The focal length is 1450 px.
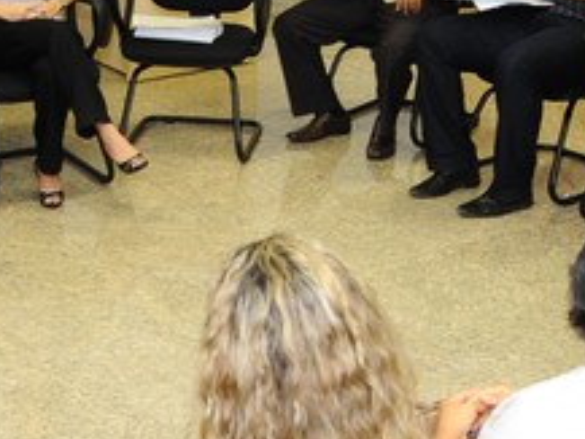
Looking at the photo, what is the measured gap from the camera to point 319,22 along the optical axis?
531 cm

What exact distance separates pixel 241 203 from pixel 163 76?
146 centimetres

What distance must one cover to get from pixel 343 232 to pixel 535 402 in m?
2.65

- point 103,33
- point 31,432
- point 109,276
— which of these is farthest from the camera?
point 103,33

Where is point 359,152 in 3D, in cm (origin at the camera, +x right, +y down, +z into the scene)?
(25, -25, 531)

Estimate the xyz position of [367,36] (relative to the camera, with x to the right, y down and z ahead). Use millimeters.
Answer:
(281, -682, 5355)

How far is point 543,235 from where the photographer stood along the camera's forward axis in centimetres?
460

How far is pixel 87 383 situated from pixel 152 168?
5.13 feet

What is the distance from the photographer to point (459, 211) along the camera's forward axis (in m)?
4.76

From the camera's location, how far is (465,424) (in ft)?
7.32

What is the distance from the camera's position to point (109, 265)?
4344 millimetres

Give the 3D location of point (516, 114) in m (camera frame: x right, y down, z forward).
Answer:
(0.73, -0.34, 4.68)

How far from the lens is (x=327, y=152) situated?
5.30 metres

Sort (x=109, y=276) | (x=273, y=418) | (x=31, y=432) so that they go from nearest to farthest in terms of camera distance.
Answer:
(x=273, y=418)
(x=31, y=432)
(x=109, y=276)

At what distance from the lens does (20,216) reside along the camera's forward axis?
4.70 m

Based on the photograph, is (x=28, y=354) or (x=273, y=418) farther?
(x=28, y=354)

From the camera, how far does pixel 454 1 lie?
5154 mm

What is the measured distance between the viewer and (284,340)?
173cm

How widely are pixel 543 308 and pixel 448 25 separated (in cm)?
129

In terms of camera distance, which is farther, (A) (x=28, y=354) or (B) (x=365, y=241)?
(B) (x=365, y=241)

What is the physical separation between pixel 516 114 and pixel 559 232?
0.41m

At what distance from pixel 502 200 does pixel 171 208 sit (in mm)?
1090

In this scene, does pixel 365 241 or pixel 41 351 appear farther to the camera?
pixel 365 241
